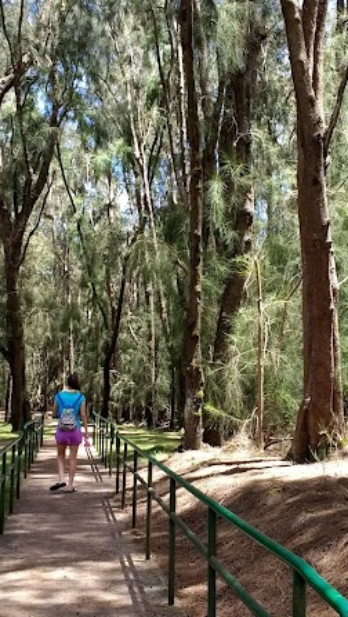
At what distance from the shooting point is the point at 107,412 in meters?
24.1

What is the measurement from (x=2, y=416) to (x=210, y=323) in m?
45.7

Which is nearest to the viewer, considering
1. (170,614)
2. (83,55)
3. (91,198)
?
(170,614)

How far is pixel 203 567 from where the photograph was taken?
647 cm

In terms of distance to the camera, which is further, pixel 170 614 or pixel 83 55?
pixel 83 55

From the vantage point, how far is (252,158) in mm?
14601

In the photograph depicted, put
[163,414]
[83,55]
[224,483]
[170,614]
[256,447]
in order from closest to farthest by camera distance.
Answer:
[170,614]
[224,483]
[256,447]
[83,55]
[163,414]

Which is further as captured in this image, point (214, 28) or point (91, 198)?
point (91, 198)

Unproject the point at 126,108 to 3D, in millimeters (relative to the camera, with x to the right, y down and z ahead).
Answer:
(-1379, -5808, 23855)

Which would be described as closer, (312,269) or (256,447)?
(312,269)

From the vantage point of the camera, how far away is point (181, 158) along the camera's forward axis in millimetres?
17591

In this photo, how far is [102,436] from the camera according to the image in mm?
16665

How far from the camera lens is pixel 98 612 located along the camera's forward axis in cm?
505

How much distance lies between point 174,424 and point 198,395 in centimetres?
1856

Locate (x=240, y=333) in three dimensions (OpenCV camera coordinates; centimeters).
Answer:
(101, 37, 1234)

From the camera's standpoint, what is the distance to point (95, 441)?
771 inches

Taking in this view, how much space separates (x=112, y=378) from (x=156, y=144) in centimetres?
1290

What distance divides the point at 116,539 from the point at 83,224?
22716 mm

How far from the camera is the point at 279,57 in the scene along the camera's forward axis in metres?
17.6

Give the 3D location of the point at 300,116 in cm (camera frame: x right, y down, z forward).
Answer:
(133, -203, 863)

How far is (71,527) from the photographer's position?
8.03 metres

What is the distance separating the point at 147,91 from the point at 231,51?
1183 cm

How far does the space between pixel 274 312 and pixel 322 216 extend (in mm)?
3600
